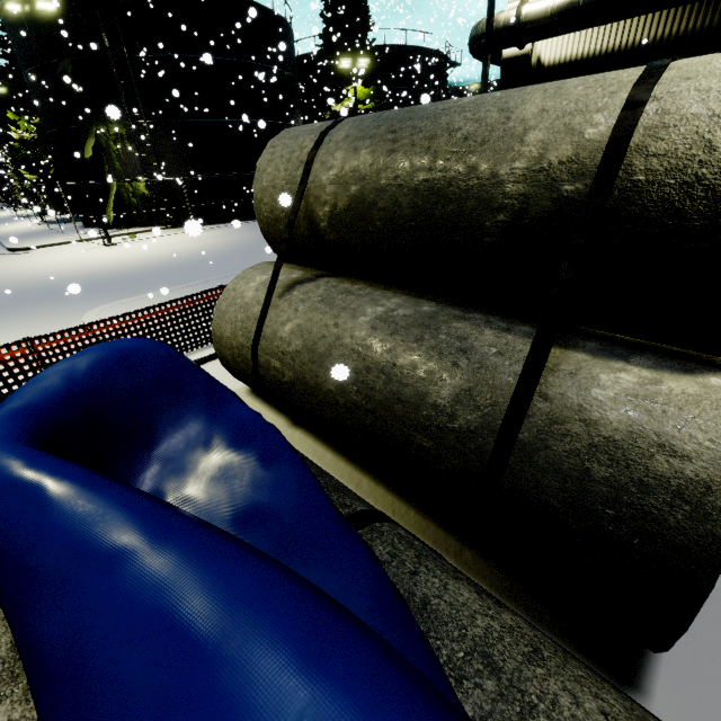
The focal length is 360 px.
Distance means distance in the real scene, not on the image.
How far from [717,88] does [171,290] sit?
38.1ft

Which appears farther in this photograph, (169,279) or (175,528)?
(169,279)

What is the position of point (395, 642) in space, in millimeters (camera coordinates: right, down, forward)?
(100, 792, 1012)

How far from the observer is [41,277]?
563 inches

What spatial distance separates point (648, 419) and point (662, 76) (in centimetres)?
222

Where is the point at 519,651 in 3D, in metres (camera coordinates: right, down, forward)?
(0.51, 0.93, 1.16)

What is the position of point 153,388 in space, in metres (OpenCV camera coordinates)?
(-1.09, 0.15, 1.90)

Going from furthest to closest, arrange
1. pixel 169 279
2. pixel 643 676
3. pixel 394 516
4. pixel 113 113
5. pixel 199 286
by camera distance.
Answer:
pixel 169 279
pixel 199 286
pixel 394 516
pixel 643 676
pixel 113 113

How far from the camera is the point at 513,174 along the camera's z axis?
8.98 ft

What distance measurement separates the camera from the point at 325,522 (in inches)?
55.1

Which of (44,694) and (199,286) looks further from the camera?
(199,286)

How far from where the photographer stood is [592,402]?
230cm

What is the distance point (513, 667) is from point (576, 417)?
5.32 feet

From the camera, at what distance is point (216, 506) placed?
1.55m

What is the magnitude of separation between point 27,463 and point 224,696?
0.95 meters

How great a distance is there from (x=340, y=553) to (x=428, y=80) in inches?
1721

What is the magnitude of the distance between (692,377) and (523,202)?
1.61 m

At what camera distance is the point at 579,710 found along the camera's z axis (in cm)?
102

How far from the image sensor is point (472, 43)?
1220 centimetres

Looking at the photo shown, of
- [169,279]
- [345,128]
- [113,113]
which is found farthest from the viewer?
[169,279]

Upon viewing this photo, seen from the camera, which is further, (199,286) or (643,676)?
(199,286)

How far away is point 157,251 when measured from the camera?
1784 centimetres

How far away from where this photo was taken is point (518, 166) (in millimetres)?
2713
